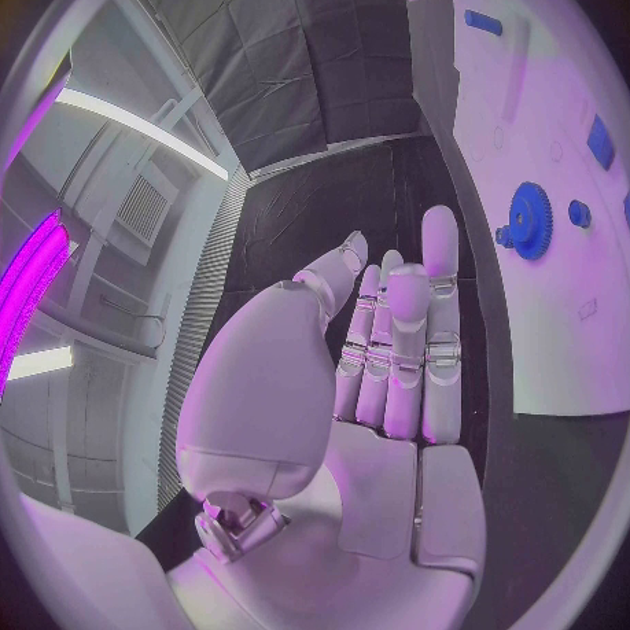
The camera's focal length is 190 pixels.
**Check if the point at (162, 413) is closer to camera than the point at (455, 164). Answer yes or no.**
no

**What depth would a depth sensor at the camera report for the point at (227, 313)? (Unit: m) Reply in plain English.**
1.043 metres.

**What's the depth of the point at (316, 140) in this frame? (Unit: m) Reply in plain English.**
That's 1.017 metres.

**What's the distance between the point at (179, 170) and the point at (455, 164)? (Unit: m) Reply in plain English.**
Best guess: 2.870 metres.

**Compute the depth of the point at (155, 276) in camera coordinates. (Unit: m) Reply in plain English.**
1.630 metres from the camera.

